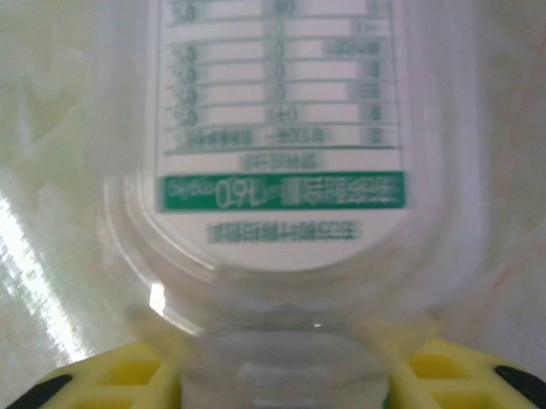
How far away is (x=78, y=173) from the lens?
96 millimetres

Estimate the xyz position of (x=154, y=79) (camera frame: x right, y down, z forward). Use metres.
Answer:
(-0.035, -0.037, 0.096)

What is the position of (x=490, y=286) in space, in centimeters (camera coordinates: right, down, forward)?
(6.1, 2.3, 9.4)

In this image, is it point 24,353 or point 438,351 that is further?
point 24,353

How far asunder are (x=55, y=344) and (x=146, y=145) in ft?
0.209

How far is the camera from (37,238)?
96 mm

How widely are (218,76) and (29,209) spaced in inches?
2.66

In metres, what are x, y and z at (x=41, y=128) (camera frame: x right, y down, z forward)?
(-0.069, -0.023, 0.097)

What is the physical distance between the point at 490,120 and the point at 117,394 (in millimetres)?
115

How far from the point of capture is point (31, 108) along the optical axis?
97 mm

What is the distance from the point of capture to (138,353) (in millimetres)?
75

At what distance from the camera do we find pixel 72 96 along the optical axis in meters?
0.097

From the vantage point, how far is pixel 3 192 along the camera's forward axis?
0.316ft

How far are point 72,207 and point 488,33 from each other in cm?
13.1

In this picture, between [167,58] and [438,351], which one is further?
[167,58]

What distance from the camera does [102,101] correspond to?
9.7cm

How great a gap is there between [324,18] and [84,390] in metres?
0.108

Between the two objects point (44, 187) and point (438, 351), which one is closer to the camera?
point (438, 351)

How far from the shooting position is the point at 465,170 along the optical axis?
0.310 feet

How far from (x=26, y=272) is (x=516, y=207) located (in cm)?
14.3

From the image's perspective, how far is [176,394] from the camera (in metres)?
0.066
